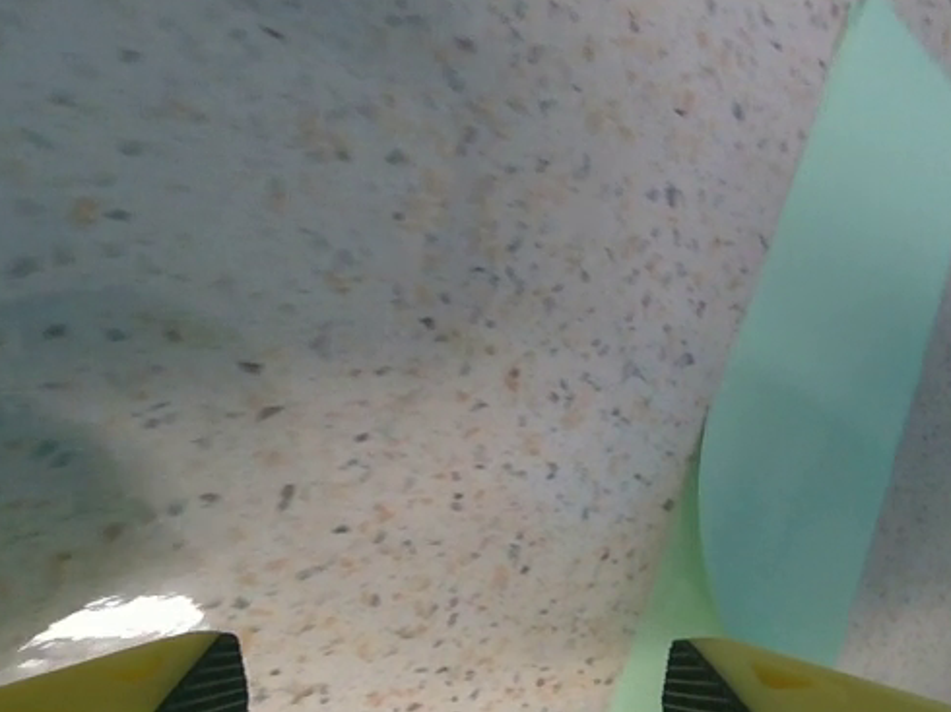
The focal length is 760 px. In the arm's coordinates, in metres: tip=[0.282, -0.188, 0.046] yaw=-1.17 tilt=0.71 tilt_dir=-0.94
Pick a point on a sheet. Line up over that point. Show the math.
Sheet: pixel (833, 433)
Where the gripper would land: (305, 549)
Offset right in the image ~ 0.179 m
Offset up in the image ~ -0.024 m (as if seen from straight overhead; perspective puts the point's pixel above the landing spot)
Image right, in the arm's axes = (cos(yaw), sin(yaw)) = (cos(-1.17), sin(-1.17)) = (0.390, -0.921)
Image up, in the arm's axes = (-sin(yaw), cos(yaw)) = (0.921, 0.390)
Move = offset right * image right + offset up * image up = 0.179 * (0.390, -0.921) + (-0.024) * (0.921, 0.390) = (0.048, -0.174) m
Goal = tip + move = (0.282, -0.188) + (0.048, -0.174) = (0.330, -0.362) m
Distance to move = sqrt(0.048**2 + (-0.174)**2) = 0.180 m
Lined up already (within 0.02 m)? 0.180 >= 0.02, so no
